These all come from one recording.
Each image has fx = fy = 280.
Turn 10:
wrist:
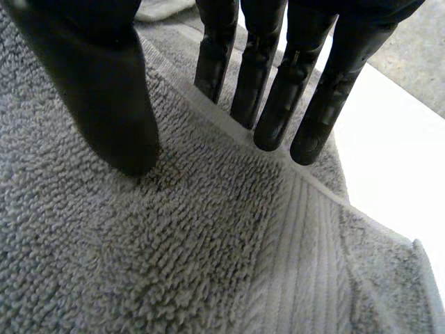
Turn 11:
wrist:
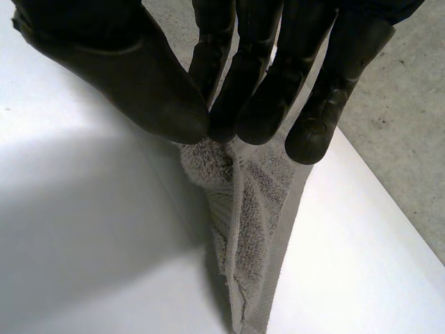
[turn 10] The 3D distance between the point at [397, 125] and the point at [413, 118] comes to 3 inches.
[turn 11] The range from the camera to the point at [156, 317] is 6 inches.
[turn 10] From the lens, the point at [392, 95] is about 17 inches away.
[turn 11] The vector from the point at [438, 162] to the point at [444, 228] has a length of 5 inches.
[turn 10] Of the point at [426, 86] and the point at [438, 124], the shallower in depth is the point at [438, 124].
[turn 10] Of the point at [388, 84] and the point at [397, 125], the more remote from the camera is the point at [388, 84].
